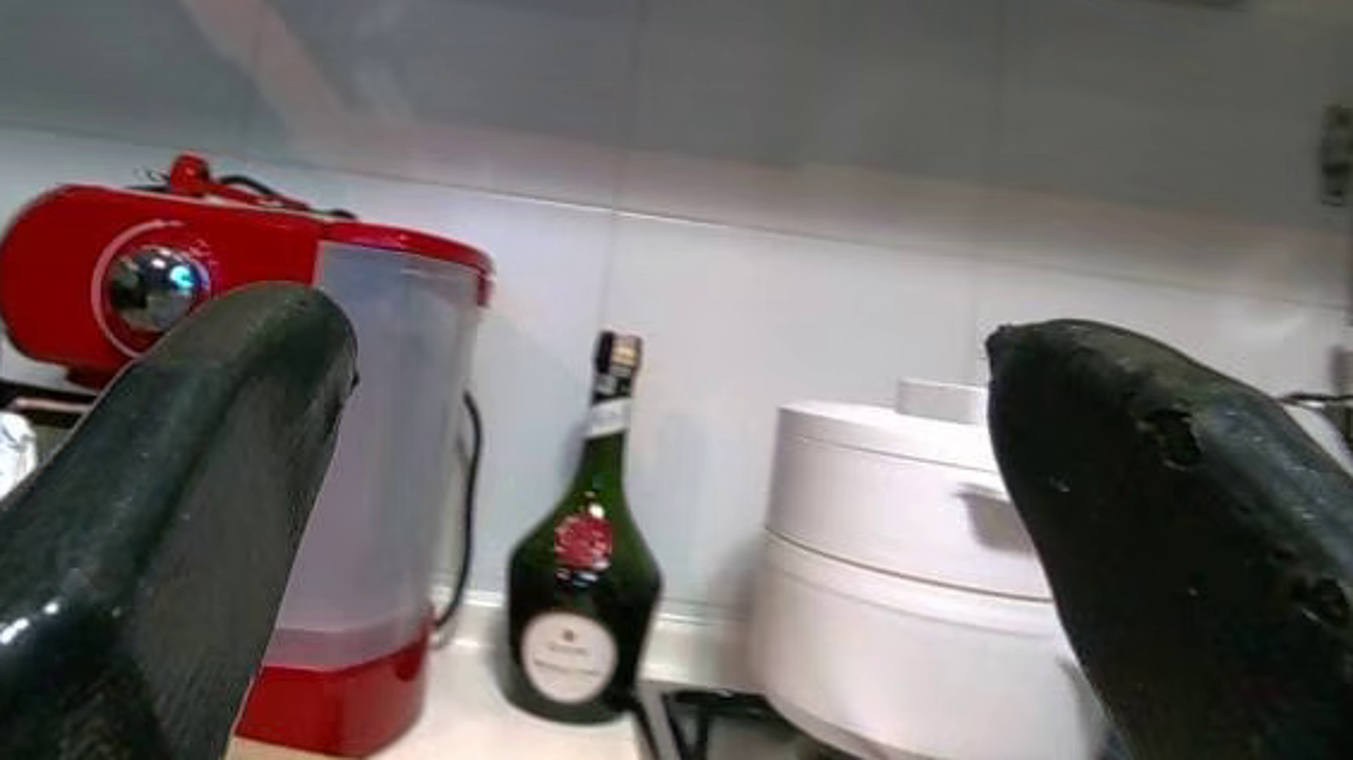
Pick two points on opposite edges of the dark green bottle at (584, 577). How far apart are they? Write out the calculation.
Physical size ≈ 22.0 cm
Edges: (549, 717), (640, 354)
Size in pixels = √((640 - 549)² + (717 - 354)²) = 374 px
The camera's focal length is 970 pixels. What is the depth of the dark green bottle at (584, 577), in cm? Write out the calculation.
Distance from the camera = focal length · physical size / size in pixels = 970 · 22.0 / 374 = 57.1 cm
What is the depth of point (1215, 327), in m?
0.74
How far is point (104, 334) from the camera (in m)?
0.47
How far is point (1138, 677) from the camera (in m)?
0.07
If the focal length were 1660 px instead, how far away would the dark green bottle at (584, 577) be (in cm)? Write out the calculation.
Distance from the camera = focal length · physical size / size in pixels = 1660 · 22.0 / 374 = 97.6 cm
